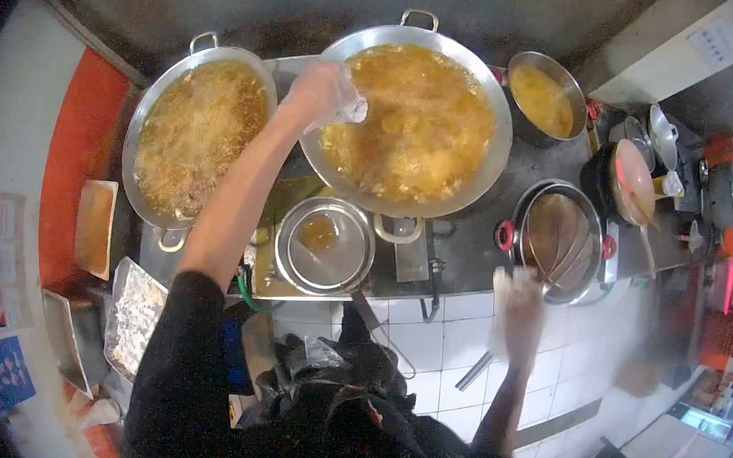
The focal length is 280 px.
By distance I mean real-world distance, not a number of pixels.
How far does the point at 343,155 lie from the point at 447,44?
16.00 inches

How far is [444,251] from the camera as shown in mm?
790

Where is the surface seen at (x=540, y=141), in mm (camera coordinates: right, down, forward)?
(595, -303, 789)

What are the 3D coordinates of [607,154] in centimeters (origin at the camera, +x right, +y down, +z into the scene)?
(97.0, -30.2, 77.9)

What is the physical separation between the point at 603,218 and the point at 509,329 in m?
0.764

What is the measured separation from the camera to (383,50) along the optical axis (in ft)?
1.927

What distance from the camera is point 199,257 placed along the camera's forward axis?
0.252 metres

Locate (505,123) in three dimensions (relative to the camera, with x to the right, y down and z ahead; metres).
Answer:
(0.323, -0.248, 0.559)

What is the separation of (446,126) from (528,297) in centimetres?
40.2

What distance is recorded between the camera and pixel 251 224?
0.312 m

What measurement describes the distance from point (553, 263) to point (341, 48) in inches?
29.56

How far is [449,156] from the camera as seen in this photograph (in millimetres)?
576

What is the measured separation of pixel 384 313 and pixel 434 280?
0.725m

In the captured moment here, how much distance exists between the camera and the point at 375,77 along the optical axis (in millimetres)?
582

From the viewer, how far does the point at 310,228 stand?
2.482ft

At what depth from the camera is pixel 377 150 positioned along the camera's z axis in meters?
0.571

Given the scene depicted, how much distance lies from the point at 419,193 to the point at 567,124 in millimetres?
734

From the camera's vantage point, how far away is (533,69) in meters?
0.757
